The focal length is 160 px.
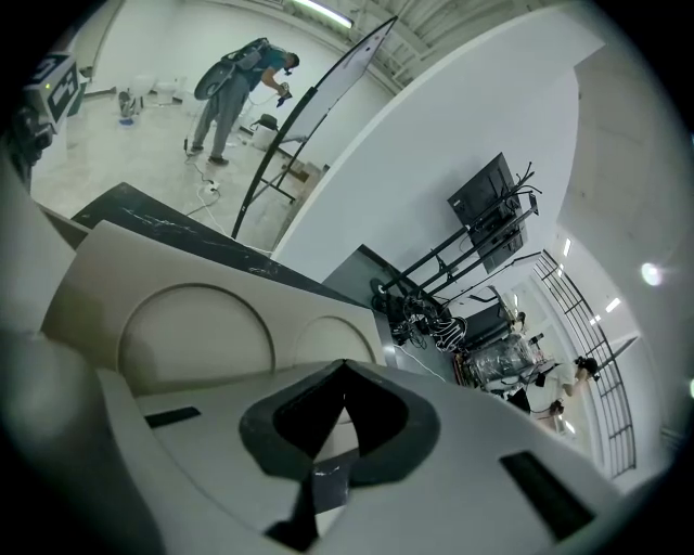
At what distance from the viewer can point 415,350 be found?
1.45m

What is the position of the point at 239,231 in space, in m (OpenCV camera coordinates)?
(-0.940, -0.416, 1.241)

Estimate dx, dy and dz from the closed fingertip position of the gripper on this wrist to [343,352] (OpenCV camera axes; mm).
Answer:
(4, 2, 9)

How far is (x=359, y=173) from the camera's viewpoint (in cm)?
42.4

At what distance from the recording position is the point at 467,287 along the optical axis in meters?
2.02

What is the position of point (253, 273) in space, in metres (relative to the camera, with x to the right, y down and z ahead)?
(-0.110, -0.006, 0.176)

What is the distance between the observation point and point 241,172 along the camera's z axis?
1514 millimetres

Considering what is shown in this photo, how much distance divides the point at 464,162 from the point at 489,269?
4.000 feet

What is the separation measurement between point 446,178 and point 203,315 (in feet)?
5.52

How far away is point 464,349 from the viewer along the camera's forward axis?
2179mm

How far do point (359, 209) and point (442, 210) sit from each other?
1288 millimetres

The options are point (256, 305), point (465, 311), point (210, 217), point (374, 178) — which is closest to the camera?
point (256, 305)

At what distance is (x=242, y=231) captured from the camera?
1.26 metres

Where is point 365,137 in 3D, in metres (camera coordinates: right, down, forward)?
(0.049, -0.374, 0.348)

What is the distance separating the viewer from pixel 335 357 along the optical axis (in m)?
0.11

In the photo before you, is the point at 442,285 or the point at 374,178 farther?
the point at 442,285

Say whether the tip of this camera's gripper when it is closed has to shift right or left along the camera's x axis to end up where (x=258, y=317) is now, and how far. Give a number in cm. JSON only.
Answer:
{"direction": "left", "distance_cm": 4.5}

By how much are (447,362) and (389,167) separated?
7.492 feet

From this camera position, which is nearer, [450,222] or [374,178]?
[374,178]

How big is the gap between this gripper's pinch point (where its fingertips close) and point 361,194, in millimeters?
485

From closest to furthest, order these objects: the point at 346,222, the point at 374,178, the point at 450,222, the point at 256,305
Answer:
the point at 256,305, the point at 374,178, the point at 346,222, the point at 450,222

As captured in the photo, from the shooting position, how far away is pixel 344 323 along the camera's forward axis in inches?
5.25

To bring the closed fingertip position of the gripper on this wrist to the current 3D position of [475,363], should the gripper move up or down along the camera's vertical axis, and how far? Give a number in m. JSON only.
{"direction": "down", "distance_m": 1.066}

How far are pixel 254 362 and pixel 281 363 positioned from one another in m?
0.01

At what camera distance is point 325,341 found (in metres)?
0.11

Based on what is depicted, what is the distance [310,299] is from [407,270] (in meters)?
1.43

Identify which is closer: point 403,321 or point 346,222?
point 346,222
